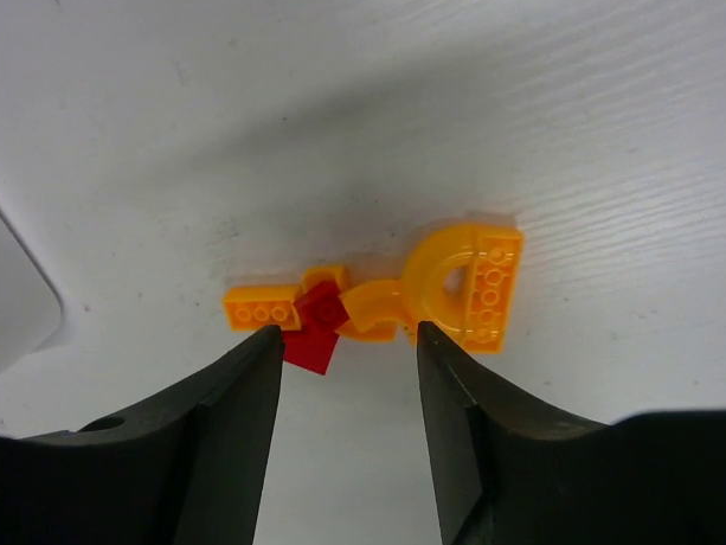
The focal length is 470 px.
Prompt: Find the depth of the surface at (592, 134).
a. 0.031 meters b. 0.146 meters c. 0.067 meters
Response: b. 0.146 meters

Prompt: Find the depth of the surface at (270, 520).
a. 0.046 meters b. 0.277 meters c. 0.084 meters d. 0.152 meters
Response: b. 0.277 meters

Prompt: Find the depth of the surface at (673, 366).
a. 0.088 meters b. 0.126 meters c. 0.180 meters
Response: c. 0.180 meters

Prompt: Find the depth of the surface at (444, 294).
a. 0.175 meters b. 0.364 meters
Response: a. 0.175 meters

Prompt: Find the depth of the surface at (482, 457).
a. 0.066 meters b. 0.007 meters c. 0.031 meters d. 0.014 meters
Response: a. 0.066 meters

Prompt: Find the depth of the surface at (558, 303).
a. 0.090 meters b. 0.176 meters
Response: b. 0.176 meters

